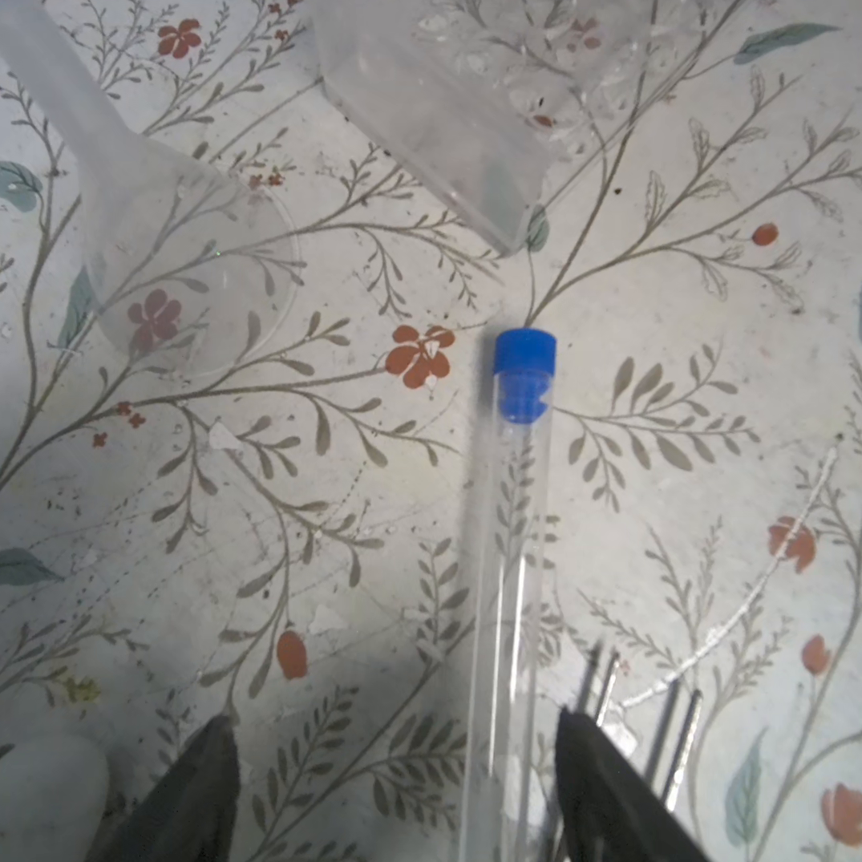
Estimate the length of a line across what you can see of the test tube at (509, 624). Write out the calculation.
Physical size ~ 1.5 cm
Endpoints: (476, 622), (537, 626)
Size in the image = sqrt((537 - 476)**2 + (626 - 622)**2) = 61 px
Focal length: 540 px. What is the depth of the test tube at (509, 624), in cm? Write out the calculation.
Depth = focal length * physical size / size in the image = 540 * 1.5 / 61 = 13.3 cm
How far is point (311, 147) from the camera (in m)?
0.16
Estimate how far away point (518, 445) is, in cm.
14.2
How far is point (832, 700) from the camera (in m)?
0.13
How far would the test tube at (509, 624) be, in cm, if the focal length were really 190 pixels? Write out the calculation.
Depth = focal length * physical size / size in the image = 190 * 1.5 / 61 = 4.7 cm
